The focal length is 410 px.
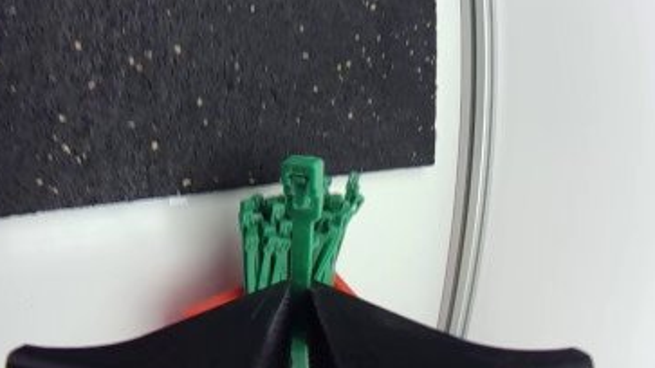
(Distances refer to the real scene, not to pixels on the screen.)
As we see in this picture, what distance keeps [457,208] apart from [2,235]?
54.0 centimetres

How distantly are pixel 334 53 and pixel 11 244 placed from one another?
1.028 feet

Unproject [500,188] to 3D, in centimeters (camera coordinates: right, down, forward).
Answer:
(25.1, 0.7, 55.9)

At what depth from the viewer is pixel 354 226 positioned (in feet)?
1.435

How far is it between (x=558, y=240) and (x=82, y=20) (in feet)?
1.903

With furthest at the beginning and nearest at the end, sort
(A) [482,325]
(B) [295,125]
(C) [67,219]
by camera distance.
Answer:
(A) [482,325]
(B) [295,125]
(C) [67,219]

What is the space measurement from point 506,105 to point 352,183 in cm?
35.0

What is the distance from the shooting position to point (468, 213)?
21.89 inches

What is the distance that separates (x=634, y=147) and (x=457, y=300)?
1.107 ft

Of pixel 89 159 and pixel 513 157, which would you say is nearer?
pixel 89 159

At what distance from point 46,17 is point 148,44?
0.078 meters

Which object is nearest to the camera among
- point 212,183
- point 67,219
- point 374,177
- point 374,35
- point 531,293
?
point 67,219

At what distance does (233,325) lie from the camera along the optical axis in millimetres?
64

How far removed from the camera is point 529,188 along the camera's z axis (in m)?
0.524

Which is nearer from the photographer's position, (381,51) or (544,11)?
(381,51)

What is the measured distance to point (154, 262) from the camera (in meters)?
0.297

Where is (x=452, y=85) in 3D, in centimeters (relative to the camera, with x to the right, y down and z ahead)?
(16.8, -13.1, 52.2)

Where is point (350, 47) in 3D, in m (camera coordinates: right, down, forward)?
(0.023, -0.130, 0.377)

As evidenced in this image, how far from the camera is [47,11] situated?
20.3 cm

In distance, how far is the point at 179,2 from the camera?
0.863 ft

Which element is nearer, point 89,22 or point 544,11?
point 89,22

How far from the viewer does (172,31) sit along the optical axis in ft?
0.868

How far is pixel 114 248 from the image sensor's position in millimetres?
273
